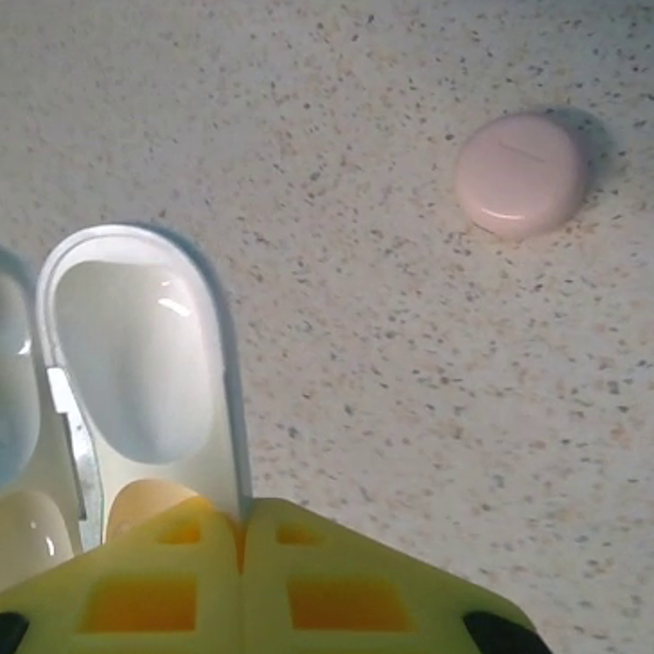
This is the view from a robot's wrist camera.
Q1. For a person standing where the camera is and facing the same way, which hand, right or left, is farther from the pink case at column 521, row 173?
A1. Left.

Q2. Pulling the pink case at column 521, row 173 toward the side edge of the photo it's farthest from: right or left?
A2. Left.

